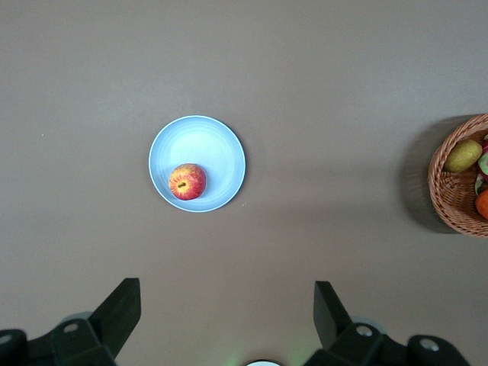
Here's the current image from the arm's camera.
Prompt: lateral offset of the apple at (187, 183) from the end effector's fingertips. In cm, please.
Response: With respect to the gripper tips, the lateral displacement of the apple at (187, 183) is 10.5 centimetres to the left.

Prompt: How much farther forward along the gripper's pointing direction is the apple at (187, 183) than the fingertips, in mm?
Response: The approach depth from the fingertips to the apple at (187, 183) is about 413 millimetres.

